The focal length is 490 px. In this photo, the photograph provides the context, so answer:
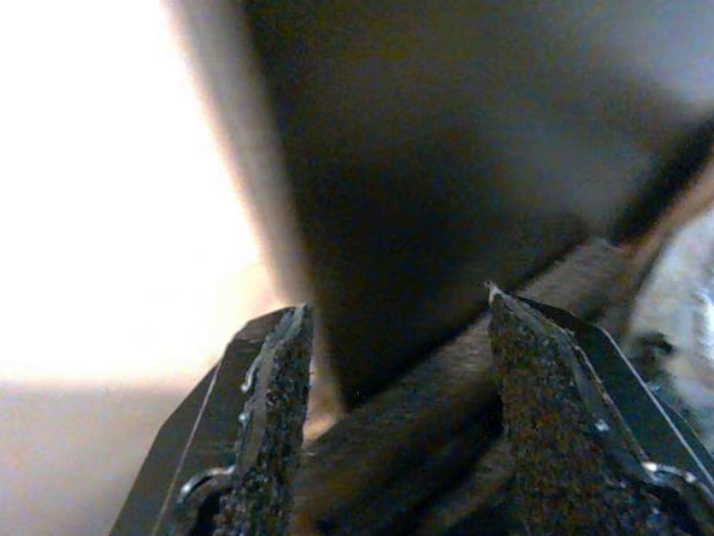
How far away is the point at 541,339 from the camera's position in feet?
0.267

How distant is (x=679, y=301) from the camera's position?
361mm

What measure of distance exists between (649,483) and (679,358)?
1.208ft

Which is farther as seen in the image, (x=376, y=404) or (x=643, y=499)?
(x=376, y=404)

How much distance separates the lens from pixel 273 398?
0.247 ft

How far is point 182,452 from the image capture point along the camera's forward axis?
0.065 m

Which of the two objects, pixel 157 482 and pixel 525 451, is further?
pixel 525 451

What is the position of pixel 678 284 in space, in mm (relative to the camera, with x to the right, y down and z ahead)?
(236, 12, 360)

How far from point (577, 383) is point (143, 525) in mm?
60

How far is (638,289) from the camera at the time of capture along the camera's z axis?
0.367m

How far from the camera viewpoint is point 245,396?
72 mm

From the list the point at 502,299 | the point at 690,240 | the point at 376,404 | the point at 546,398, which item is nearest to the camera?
the point at 546,398

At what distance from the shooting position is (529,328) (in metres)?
0.086

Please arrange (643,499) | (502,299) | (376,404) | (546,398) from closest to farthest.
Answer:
1. (643,499)
2. (546,398)
3. (502,299)
4. (376,404)

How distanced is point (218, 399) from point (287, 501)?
0.025 meters

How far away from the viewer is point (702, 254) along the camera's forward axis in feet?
1.154

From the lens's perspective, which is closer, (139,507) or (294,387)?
(139,507)

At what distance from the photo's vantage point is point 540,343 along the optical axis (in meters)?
0.082

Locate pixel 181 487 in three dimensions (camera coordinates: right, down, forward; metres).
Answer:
(-0.022, 0.027, 0.061)

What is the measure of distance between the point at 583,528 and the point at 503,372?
3.6 cm

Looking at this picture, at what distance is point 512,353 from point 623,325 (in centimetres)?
31.4

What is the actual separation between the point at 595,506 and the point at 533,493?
0.065 feet

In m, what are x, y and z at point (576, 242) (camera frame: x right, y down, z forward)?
(0.133, -0.015, 0.298)
